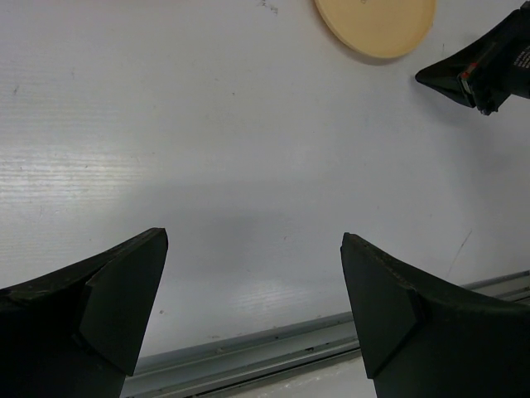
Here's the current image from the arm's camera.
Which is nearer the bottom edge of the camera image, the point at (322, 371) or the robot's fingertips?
The point at (322, 371).
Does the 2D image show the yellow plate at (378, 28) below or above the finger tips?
Above.
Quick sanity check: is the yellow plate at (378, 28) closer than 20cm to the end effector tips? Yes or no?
No.
